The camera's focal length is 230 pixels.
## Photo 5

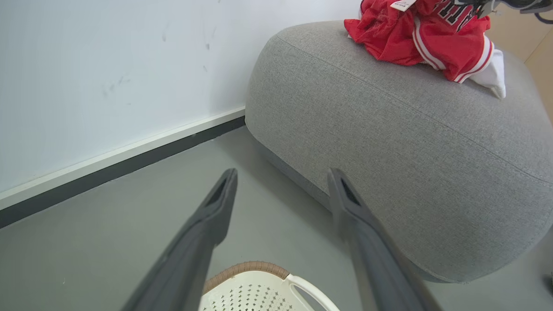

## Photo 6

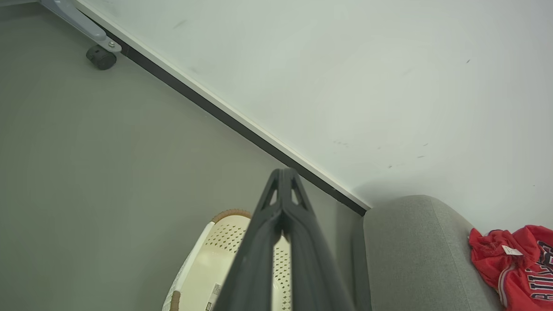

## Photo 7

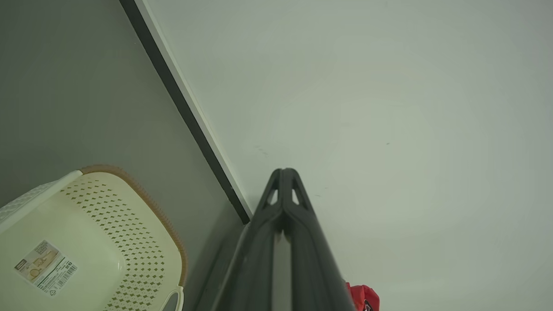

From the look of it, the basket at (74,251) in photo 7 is 40.2 centimetres from the camera.
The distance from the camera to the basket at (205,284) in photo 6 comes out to 47.2 centimetres.
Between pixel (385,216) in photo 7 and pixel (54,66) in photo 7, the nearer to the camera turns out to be pixel (54,66) in photo 7.
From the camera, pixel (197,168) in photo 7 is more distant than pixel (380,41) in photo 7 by 24.5 centimetres.
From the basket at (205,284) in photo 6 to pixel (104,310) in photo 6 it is 18.2 centimetres.
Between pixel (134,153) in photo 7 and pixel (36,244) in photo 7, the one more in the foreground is pixel (36,244) in photo 7.
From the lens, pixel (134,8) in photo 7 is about 55.4 centimetres away.
